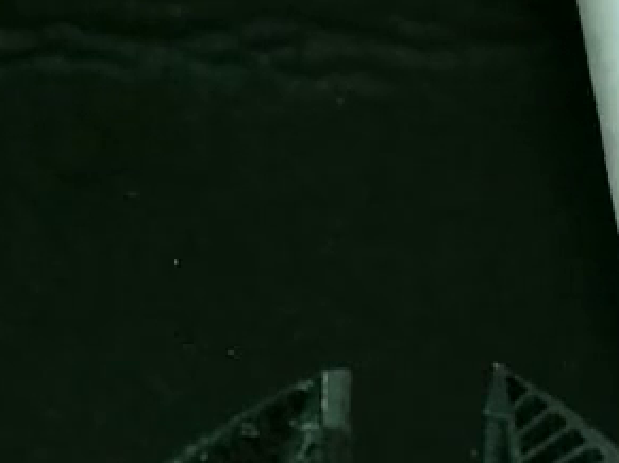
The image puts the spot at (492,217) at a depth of 213 millimeters.
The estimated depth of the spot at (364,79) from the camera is 215 millimeters.
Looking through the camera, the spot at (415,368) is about 214 millimeters away.
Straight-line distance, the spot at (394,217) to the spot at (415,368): 34 millimeters.
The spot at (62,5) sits 220 millimeters from the camera.
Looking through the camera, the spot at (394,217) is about 215 millimeters away.
